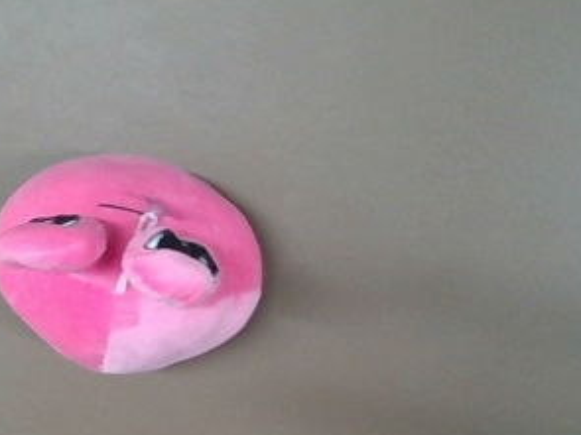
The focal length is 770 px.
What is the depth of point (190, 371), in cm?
61.0
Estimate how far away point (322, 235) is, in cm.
57.0
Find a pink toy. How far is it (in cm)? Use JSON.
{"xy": [130, 264], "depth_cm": 41.4}
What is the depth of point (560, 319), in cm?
55.8
